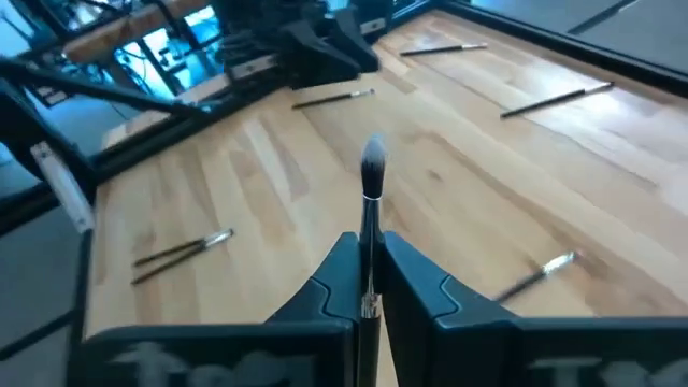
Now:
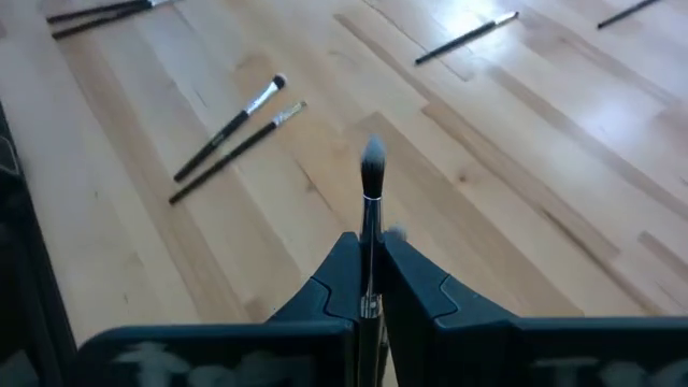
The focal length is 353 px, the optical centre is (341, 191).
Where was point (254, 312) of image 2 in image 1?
out of view
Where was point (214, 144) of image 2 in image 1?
out of view
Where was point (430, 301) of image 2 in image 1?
on the gripper
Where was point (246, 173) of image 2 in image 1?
out of view
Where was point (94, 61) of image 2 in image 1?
[153, 313]
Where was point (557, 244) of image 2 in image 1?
out of view
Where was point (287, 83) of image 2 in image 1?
hidden
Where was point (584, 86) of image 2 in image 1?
out of view
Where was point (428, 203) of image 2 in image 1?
out of view
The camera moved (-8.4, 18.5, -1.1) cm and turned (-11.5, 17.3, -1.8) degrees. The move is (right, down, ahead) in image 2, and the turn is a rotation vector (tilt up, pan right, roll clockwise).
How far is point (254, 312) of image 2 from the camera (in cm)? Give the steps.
In image 1: out of view, so can't triangulate
Depth: about 22.9 cm
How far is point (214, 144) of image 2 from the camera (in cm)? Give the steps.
In image 1: out of view, so can't triangulate
Depth: about 29.4 cm
